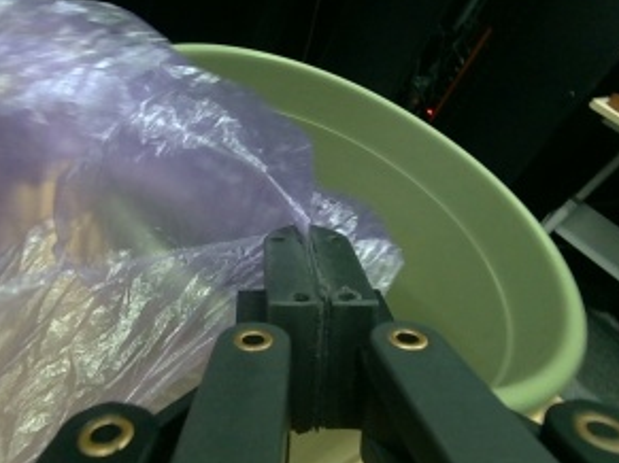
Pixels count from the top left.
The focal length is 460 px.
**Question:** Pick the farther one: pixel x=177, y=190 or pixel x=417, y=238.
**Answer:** Pixel x=417, y=238.

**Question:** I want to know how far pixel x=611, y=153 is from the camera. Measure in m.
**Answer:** 1.69 metres.

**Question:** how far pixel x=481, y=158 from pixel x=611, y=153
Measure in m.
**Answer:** 0.41 metres.

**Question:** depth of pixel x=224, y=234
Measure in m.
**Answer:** 0.16 metres.

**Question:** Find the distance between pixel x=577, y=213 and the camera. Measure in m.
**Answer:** 1.82 metres.

